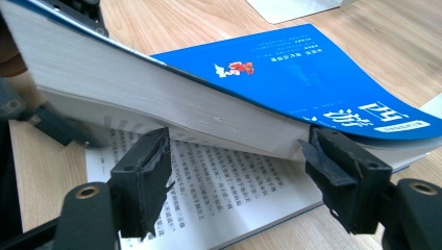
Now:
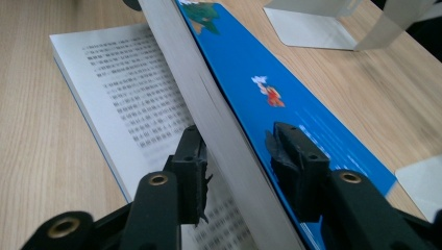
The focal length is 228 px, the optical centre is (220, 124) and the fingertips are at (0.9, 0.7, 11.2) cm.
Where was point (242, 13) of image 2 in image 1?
[222, 5]
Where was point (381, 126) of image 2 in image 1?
[387, 74]
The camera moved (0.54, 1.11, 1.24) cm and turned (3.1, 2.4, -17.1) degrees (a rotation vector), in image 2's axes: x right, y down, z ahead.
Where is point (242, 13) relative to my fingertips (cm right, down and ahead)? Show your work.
In image 1: (222, 5)
Lens distortion: small
With the camera's turn undone = (222, 5) rotated by (-3.1, -2.4, 17.1) degrees = (245, 25)
Parallax in y = 25 - 13 = 12 px
Pixels from centre = 25 - 124 = -99 px
Depth = (focal length * move down - pixels from centre * move ahead) / parallax = (228 * 1.11 - (-99) * 1.24) / 12 = (253.08 - (-122.76)) / 12 = 375.84 / 12 = 31.3 cm
Right of the camera: about 3.0 cm
Down from the camera: about -15.5 cm
From the fingertips = (right, down, depth) - fingertips = (3.0, -15.5, 31.3) - (0.9, 0.7, 11.2) = (2.1, -16.2, 20.1) cm
Between the fingers? no
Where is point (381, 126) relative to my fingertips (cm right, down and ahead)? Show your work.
In image 1: (387, 74)
Lens distortion: small
With the camera's turn undone = (387, 74) rotated by (-3.1, -2.4, 17.1) degrees = (377, 136)
Parallax in y = 136 - 126 = 10 px
Pixels from centre = 136 - 124 = 12 px
Depth = (focal length * move down - pixels from centre * move ahead) / parallax = (228 * 1.11 - 12 * 1.24) / 10 = (253.08 - 14.88) / 10 = 238.2 / 10 = 23.8 cm
Right of the camera: about 17.0 cm
Down from the camera: about 0.2 cm
From the fingertips = (right, down, depth) - fingertips = (17.0, 0.2, 23.8) - (0.9, 0.7, 11.2) = (16.1, -0.5, 12.6) cm
Between the fingers? no
